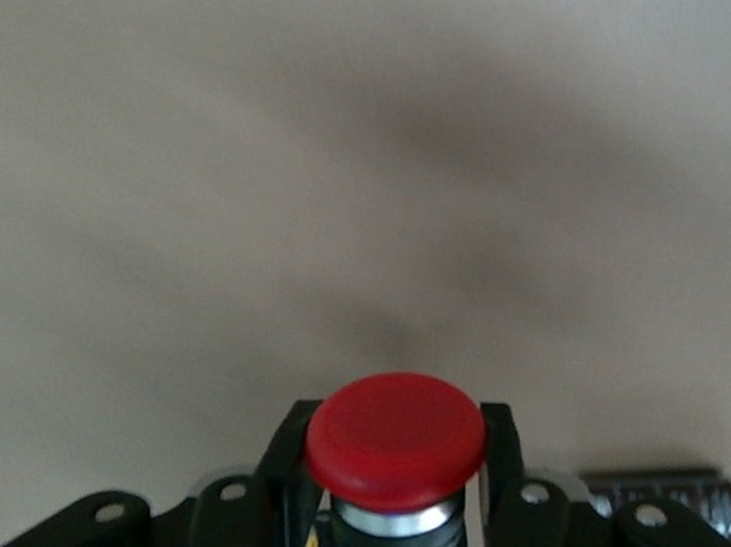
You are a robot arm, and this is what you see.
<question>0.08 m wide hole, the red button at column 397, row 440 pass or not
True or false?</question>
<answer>true</answer>
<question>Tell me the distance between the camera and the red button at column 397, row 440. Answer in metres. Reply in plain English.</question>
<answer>Depth: 0.126 m.</answer>
